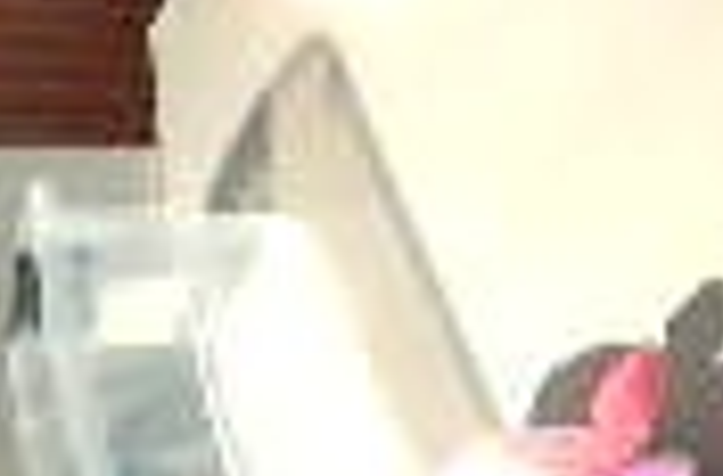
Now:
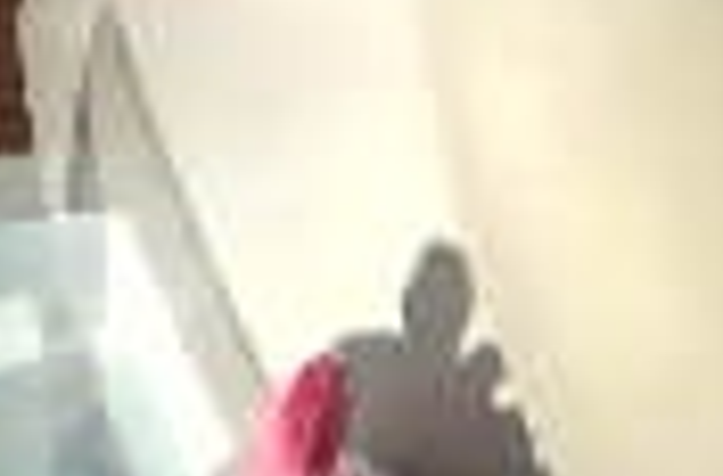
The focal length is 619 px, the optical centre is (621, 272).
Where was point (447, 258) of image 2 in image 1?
[716, 296]
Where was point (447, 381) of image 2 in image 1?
[695, 381]
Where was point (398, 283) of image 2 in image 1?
[668, 307]
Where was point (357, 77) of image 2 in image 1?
[655, 153]
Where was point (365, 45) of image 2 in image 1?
[668, 132]
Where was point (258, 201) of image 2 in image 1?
[514, 229]
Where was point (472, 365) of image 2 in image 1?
[722, 369]
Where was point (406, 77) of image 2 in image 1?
[706, 162]
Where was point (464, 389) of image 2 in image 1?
[709, 388]
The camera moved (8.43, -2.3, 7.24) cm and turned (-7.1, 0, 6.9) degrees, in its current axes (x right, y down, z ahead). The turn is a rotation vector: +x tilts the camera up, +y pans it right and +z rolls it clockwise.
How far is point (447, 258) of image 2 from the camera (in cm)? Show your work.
Match in image 1: (716, 296)
Lens distortion: small
Without the rotation = (716, 296) rotated by (7.1, 0, -6.9) degrees = (714, 208)
Parallax in x = 714 − 447 = 267 px
Pixels from centre = 714 − 621 = 93 px
Depth = (focal length × move right − pixels from centre × move ahead) ÷ parallax = (619 × 8.43 − 93 × 7.24) ÷ 267 = (5218.17 − 673.32) ÷ 267 = 4544.85 ÷ 267 = 17.0 cm
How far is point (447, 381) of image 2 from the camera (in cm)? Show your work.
Match in image 1: (695, 381)
Lens distortion: small
Without the rotation = (695, 381) rotated by (7.1, 0, -6.9) degrees = (702, 294)
Parallax in x = 702 − 447 = 255 px
Pixels from centre = 702 − 621 = 81 px
Depth = (focal length × move right − pixels from centre × move ahead) ÷ parallax = (619 × 8.43 − 81 × 7.24) ÷ 255 = (5218.17 − 586.44) ÷ 255 = 4631.73 ÷ 255 = 18.2 cm
